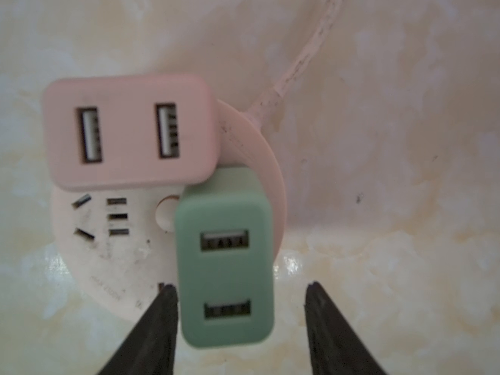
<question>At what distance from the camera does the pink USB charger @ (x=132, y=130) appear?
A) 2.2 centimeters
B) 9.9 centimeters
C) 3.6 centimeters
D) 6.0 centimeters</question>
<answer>D) 6.0 centimeters</answer>
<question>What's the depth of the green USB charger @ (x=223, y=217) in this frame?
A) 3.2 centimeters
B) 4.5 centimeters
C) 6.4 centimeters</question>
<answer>C) 6.4 centimeters</answer>
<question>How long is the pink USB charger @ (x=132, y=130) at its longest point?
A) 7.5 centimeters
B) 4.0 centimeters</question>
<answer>B) 4.0 centimeters</answer>
